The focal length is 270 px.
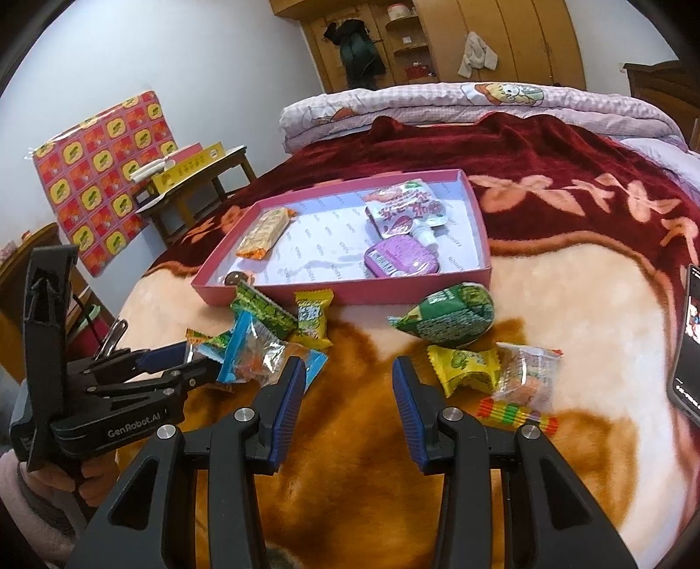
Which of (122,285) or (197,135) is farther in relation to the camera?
(197,135)

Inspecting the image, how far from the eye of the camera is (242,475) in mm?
52

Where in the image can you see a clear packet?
[525,372]

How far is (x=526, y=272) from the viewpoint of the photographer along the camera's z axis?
7.34 inches

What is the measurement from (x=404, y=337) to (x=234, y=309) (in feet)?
0.410

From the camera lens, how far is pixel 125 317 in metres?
0.356

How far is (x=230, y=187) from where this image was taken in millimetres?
1656

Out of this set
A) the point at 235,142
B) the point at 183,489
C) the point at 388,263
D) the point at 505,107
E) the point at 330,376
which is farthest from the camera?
the point at 235,142

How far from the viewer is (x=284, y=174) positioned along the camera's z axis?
643 mm

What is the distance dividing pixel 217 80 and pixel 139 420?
7.500ft

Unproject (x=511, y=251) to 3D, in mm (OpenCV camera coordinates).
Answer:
(142, -38, 207)

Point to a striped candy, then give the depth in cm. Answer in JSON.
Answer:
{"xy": [516, 414], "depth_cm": 11.2}

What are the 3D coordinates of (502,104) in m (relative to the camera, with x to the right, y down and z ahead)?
(0.558, -0.699, 0.691)

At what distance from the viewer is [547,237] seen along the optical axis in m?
0.204

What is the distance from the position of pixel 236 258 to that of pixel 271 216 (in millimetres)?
69

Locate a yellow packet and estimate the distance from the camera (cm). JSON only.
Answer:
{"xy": [464, 368], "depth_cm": 13.3}

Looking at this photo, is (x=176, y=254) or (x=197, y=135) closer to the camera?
(x=176, y=254)

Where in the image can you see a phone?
(689, 342)

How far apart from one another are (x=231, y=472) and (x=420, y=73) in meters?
3.223

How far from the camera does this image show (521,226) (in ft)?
0.740

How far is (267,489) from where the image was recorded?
0.126 meters

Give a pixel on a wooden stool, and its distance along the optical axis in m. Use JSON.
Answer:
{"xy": [197, 188], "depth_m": 1.087}
